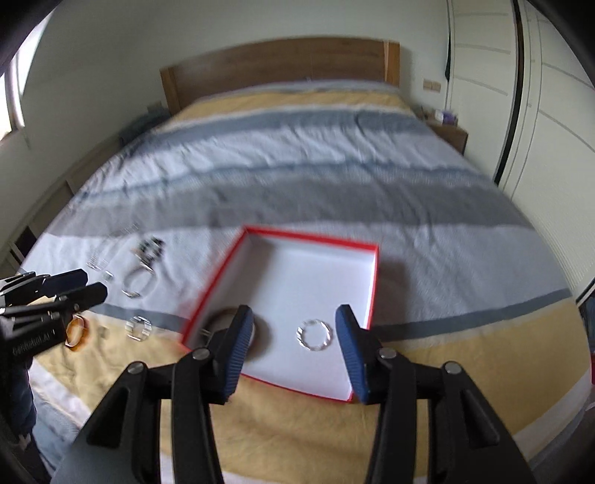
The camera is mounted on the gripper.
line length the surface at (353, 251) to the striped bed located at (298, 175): 0.28 metres
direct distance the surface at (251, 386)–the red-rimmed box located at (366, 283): 0.20 metres
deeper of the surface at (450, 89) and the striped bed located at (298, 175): The surface at (450, 89)
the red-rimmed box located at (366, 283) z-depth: 0.30 metres
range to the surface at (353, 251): 0.32 metres
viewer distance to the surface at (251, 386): 0.22 metres
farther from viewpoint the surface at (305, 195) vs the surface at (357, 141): The surface at (357, 141)
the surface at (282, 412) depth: 0.20 metres
